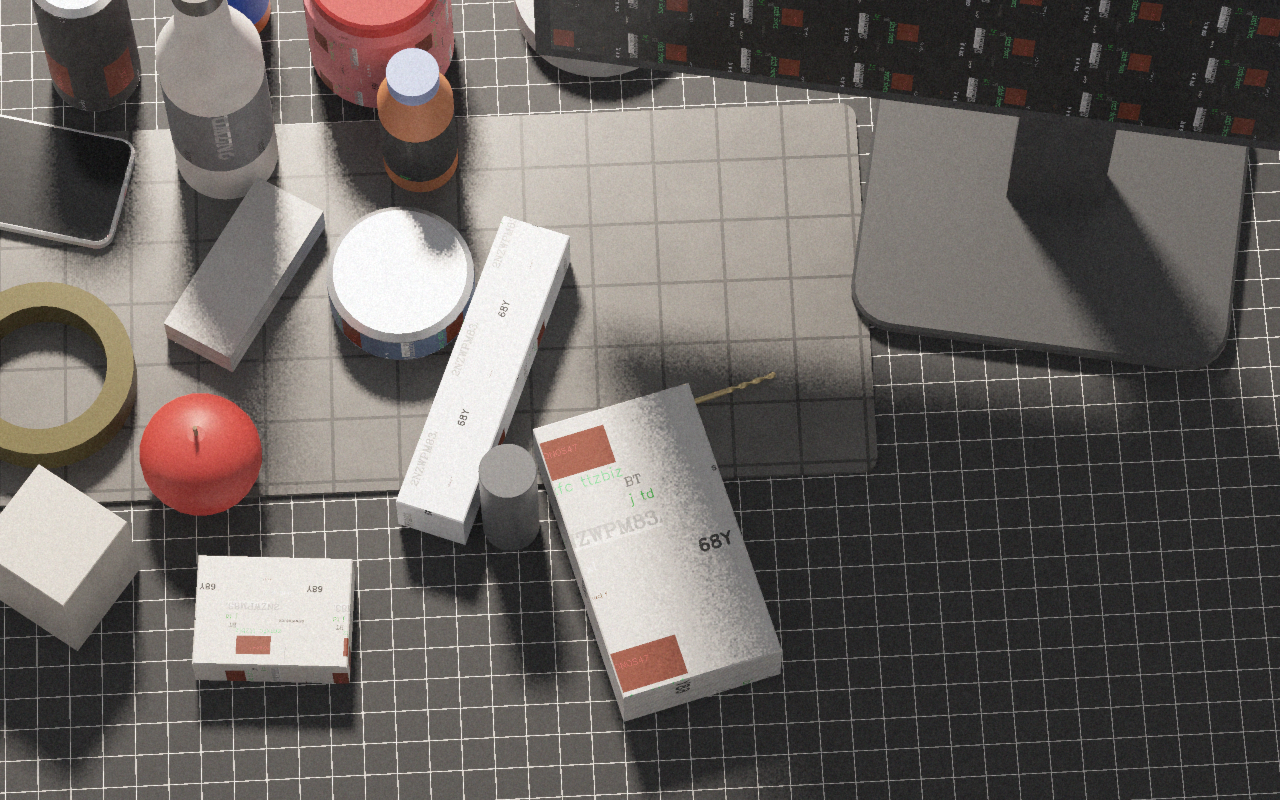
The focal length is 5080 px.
the bottle near 417,122 distance from lens (feet): 9.5
the cylinder near 509,497 camera depth (feet): 9.2
the box near 273,619 camera depth (feet): 9.3
distance from point 1070,241 to the box near 273,619 (feet): 1.7
measured depth of point 1275,163 (feet): 9.8
